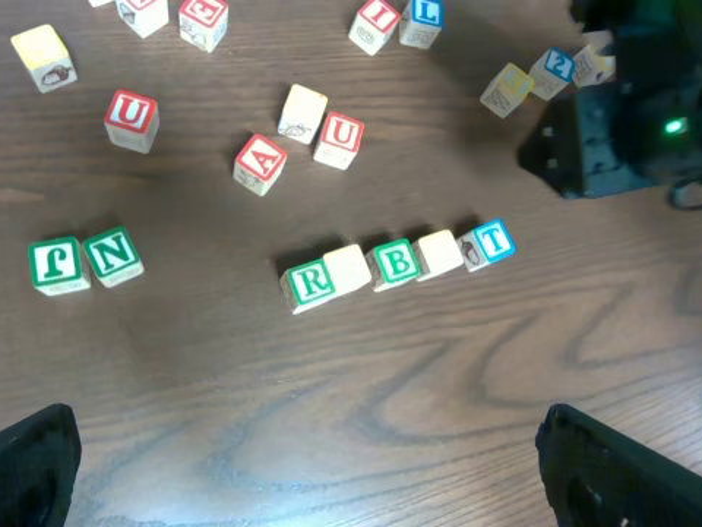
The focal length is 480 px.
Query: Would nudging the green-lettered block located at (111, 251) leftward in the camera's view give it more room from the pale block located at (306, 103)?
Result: yes
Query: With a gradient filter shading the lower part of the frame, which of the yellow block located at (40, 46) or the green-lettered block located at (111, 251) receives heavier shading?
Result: the green-lettered block
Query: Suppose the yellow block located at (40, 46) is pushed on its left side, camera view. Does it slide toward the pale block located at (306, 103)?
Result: yes
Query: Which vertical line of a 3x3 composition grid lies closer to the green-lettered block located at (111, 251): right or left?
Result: left
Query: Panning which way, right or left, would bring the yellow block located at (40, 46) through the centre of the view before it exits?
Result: left
